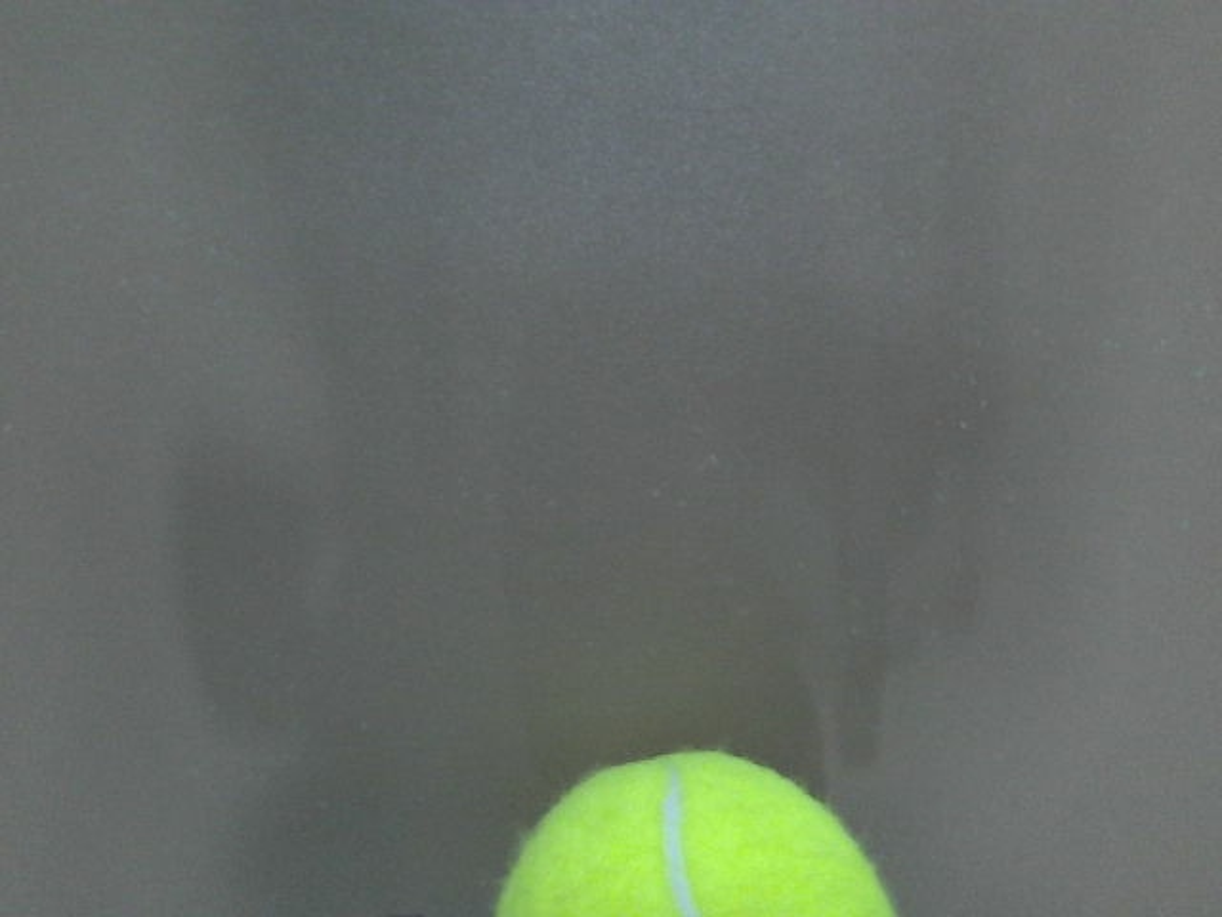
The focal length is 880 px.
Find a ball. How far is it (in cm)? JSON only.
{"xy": [684, 831], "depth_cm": 13.6}
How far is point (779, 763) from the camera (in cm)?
19.3
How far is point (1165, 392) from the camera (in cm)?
18.9
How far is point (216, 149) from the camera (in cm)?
17.2
